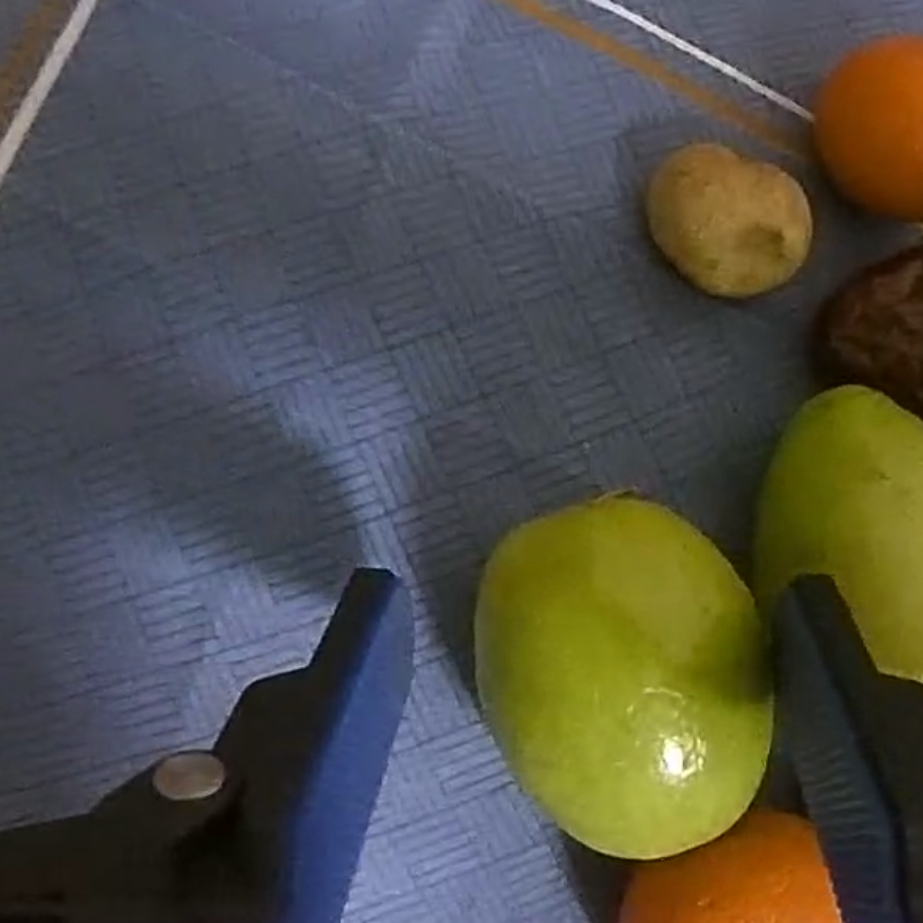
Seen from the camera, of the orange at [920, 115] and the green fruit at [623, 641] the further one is the orange.
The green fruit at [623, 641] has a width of 3.7 centimeters.
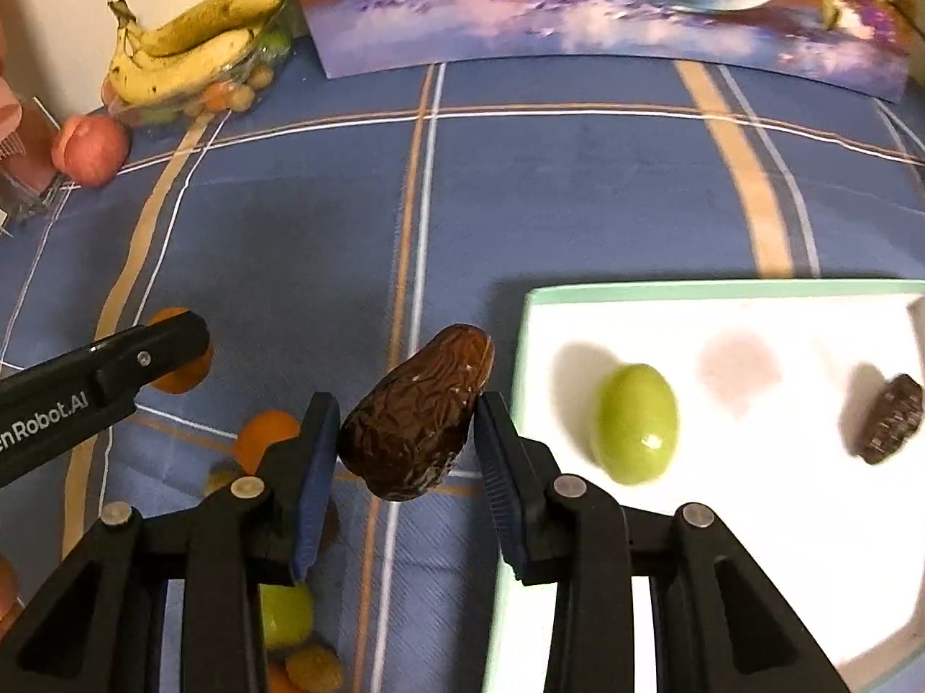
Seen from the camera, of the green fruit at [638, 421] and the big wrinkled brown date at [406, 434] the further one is the green fruit.
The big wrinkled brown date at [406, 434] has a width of 2.8 centimeters.
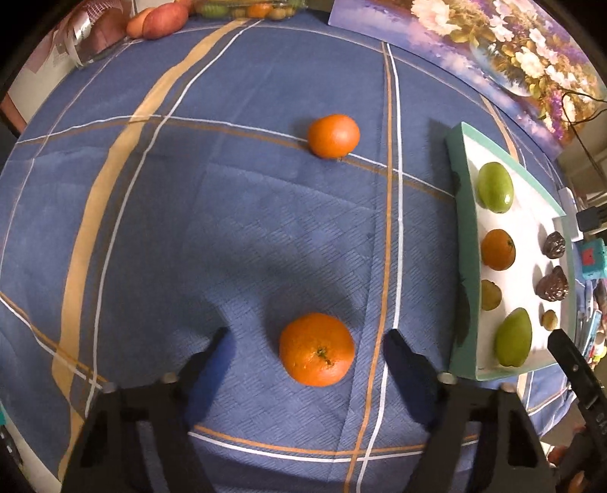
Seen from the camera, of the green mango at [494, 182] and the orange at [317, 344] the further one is the green mango.
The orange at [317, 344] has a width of 3.7 centimeters.
